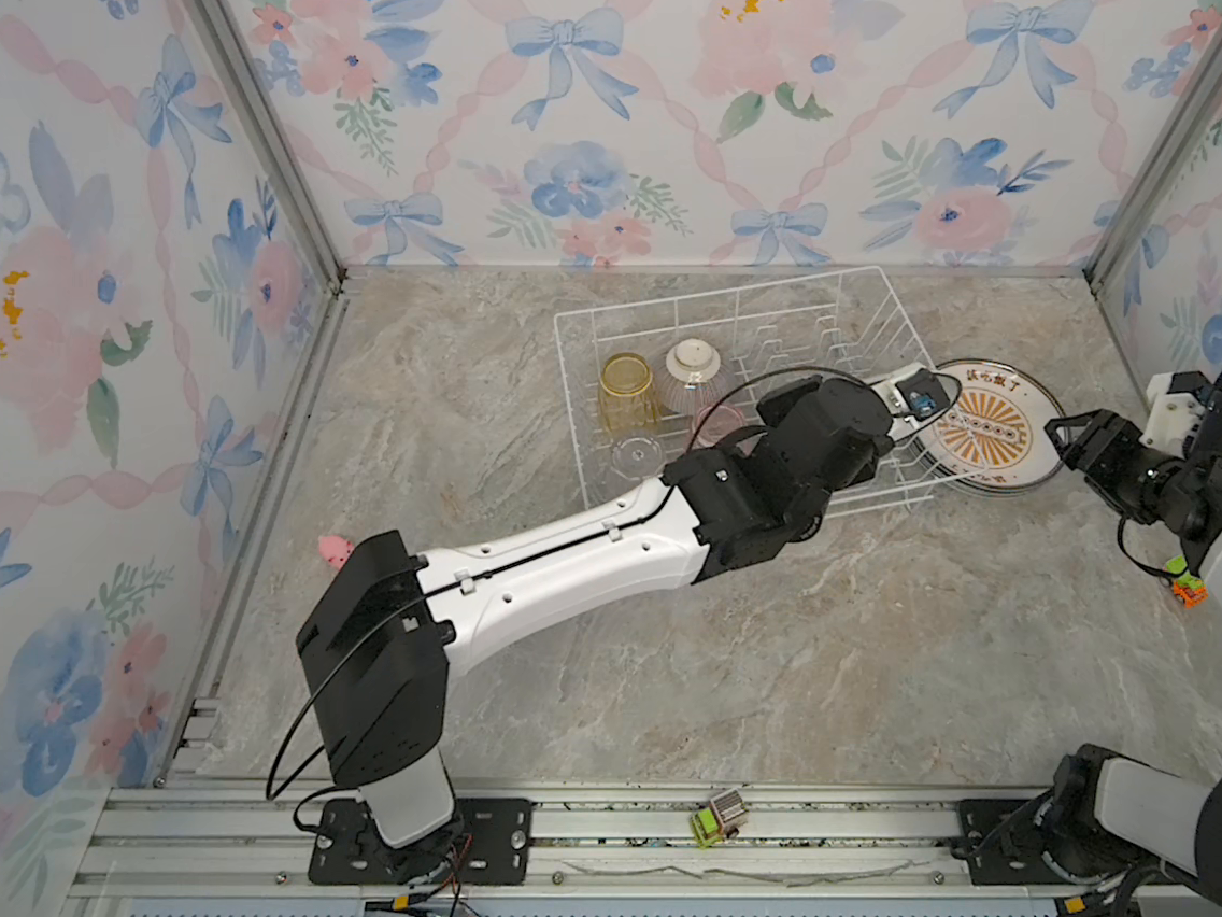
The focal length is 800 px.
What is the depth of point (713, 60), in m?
1.003
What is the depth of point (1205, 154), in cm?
103.8
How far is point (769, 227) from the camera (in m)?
1.213
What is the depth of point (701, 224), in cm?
120.1
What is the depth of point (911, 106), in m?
1.053
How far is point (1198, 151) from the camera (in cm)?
104.5
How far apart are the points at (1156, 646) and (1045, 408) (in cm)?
29.8
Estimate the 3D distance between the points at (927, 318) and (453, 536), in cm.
72.6
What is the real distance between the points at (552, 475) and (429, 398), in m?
0.211
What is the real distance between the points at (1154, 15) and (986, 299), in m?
0.416
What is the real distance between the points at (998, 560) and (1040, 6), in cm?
65.3
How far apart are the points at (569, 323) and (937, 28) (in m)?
0.618
